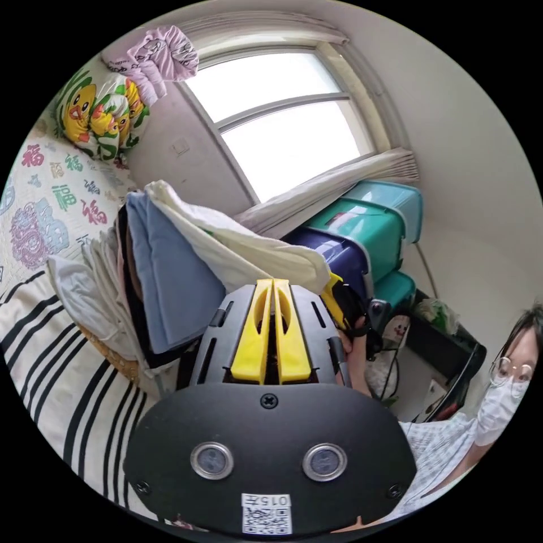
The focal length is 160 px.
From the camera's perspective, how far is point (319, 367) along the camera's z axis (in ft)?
0.204

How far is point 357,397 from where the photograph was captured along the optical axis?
45 mm

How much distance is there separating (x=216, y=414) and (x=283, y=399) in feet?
0.079

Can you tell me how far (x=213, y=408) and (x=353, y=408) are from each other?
5.0 centimetres

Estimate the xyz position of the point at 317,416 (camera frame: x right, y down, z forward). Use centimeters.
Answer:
(1.5, 4.7, 4.1)

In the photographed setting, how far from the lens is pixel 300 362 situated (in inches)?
2.56

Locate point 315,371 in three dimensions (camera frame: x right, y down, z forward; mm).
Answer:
(18, 40, 60)

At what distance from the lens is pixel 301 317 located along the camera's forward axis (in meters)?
0.086

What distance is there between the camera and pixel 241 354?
0.068m

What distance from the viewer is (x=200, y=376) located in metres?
0.058

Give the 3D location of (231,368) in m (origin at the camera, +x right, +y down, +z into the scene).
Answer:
(-0.019, 0.040, 0.062)

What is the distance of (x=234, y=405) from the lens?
4.4cm

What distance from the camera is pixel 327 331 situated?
0.258ft

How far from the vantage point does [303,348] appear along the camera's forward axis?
71 mm
